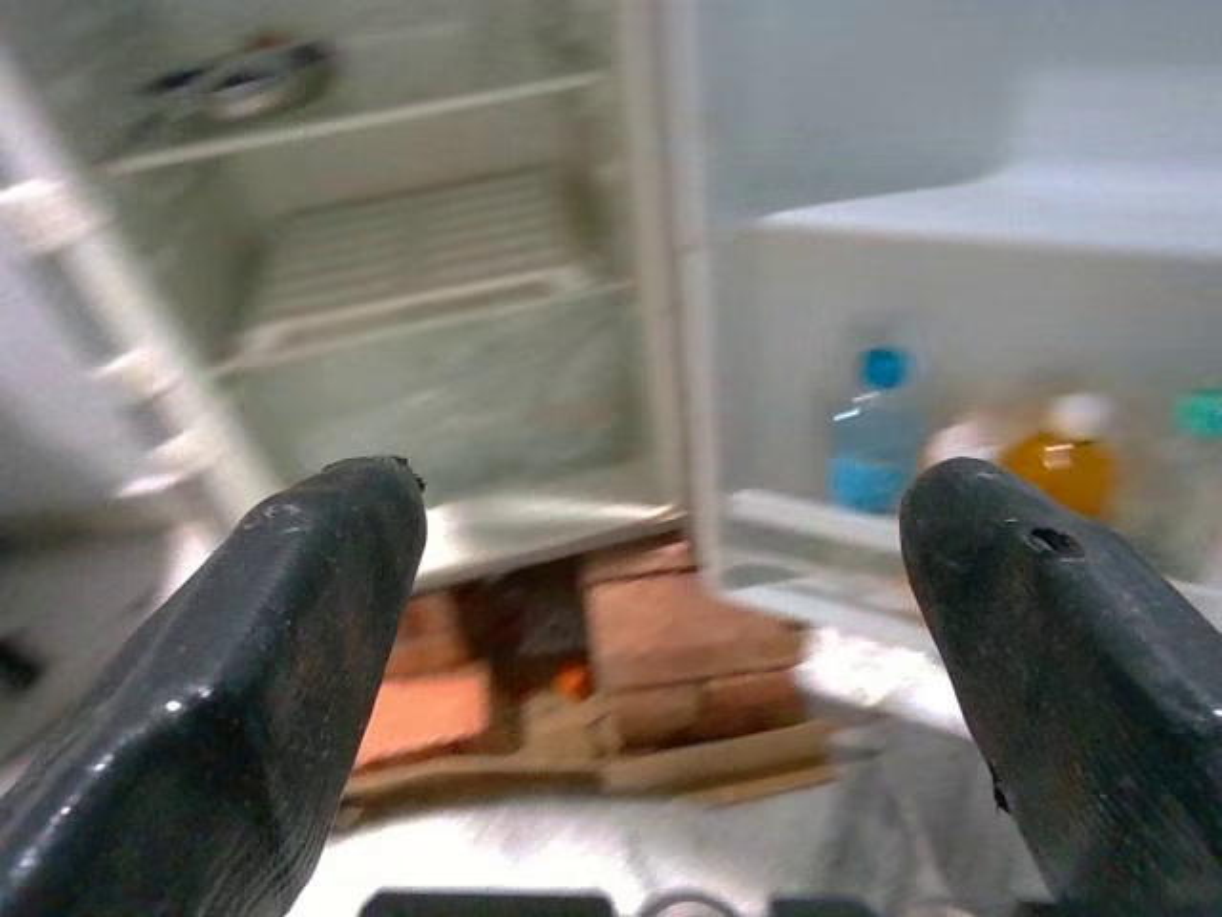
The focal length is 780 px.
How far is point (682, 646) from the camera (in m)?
0.787
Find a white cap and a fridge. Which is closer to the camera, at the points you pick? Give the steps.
White cap: at (1079, 415), depth ≈ 49.0 cm
Fridge: at (652, 163), depth ≈ 58.0 cm
Compare the depths: 49.0 < 58.0
Closer: white cap
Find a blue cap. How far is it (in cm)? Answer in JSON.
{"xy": [884, 363], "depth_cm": 51.7}
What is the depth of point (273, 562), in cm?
6.8
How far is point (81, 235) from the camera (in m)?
0.529
